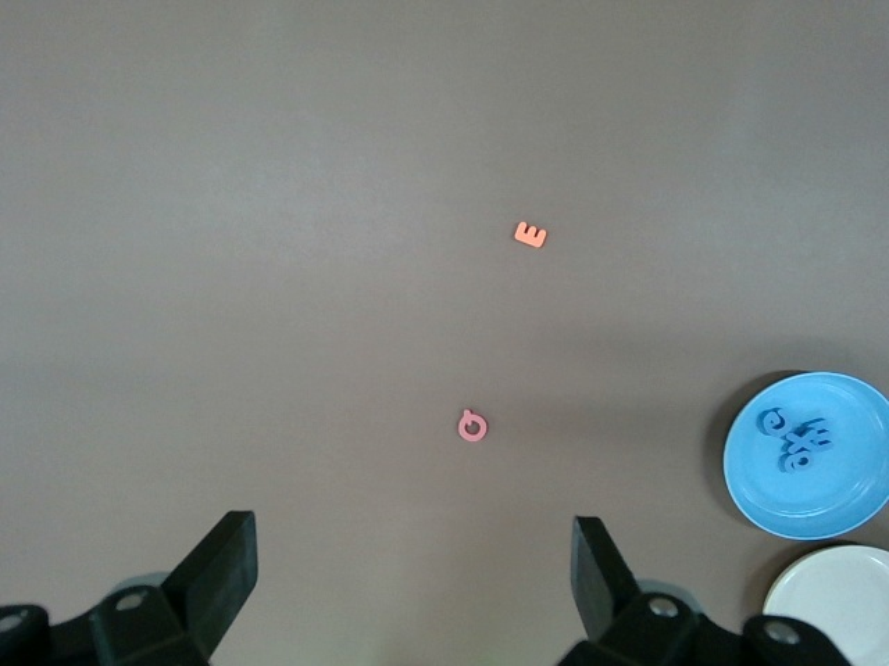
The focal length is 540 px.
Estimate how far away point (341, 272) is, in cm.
62.0
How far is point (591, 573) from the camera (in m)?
0.129
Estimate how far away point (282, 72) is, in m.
0.590
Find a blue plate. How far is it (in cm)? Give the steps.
Pixel: (807, 444)
Endpoints: (806, 373), (806, 539)
Size in the image = 539 - 373 = 166 px
Actual size ≈ 19.6 cm
Distance from the camera = focal length * actual size / size in the image = 540 * 19.6 / 166 = 63.8 cm
